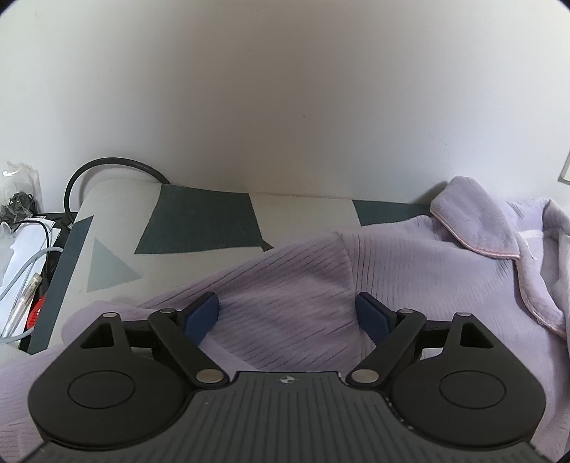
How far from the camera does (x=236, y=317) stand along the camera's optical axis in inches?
5.45

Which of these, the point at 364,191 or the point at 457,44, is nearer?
the point at 457,44

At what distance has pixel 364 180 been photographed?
0.784ft

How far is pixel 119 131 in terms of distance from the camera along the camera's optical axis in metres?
0.199

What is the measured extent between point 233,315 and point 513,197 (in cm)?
33.8

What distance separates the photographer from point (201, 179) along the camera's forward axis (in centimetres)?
23.9

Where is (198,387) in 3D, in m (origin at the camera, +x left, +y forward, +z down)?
(0.022, 0.057, 0.039)

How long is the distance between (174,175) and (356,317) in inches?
7.93

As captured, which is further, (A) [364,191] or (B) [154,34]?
(A) [364,191]

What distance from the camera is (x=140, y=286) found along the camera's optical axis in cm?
17.5

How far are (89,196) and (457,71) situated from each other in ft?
1.215

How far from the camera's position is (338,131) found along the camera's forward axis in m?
0.208

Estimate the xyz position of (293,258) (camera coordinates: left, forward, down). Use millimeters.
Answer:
(-4, 155, 13)

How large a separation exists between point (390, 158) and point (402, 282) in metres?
0.120

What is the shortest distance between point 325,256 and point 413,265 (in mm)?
62

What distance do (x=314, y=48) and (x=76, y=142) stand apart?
0.243 metres

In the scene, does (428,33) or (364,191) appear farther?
(364,191)

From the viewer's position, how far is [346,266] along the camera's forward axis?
0.159 m

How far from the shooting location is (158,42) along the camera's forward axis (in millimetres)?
150

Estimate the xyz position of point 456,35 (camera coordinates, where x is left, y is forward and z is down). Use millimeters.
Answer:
(-139, 137, -163)

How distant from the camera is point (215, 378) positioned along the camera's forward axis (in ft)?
0.200
